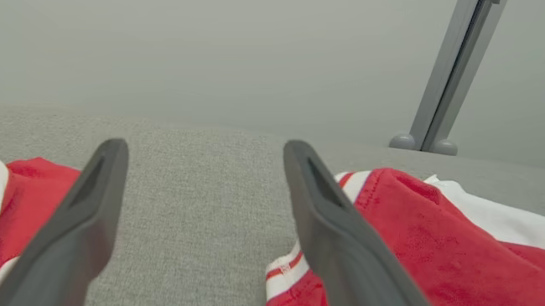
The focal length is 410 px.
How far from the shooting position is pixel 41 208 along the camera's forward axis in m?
0.22

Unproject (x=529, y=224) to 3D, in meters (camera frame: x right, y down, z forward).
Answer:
(0.161, 0.045, 0.283)

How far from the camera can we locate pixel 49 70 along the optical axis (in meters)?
0.65

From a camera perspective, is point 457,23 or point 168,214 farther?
point 457,23

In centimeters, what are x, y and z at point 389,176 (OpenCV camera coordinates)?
(6.0, 1.2, 22.2)

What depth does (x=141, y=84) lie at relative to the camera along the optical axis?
66.8cm

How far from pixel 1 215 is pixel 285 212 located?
17.9 centimetres

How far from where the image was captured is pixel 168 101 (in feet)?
2.25

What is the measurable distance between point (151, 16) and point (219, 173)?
0.39 m

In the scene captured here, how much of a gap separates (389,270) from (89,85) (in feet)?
2.28

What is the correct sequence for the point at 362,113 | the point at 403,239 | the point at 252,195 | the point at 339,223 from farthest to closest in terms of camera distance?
1. the point at 362,113
2. the point at 252,195
3. the point at 403,239
4. the point at 339,223

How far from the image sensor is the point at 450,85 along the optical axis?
688 millimetres

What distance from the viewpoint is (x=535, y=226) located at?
27.9 cm

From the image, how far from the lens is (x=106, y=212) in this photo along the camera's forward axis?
8.2cm

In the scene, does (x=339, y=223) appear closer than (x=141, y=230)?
Yes

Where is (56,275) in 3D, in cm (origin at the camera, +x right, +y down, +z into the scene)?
(-3.6, 2.1, 6.6)

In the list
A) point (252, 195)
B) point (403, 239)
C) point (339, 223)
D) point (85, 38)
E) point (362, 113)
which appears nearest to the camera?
point (339, 223)

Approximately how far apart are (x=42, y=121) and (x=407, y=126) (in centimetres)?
56.0

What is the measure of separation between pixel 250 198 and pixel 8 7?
0.57 meters

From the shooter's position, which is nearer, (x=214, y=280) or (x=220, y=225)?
(x=214, y=280)

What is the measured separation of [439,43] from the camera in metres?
0.64

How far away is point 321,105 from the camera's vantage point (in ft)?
2.26

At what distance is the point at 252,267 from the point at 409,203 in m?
0.09
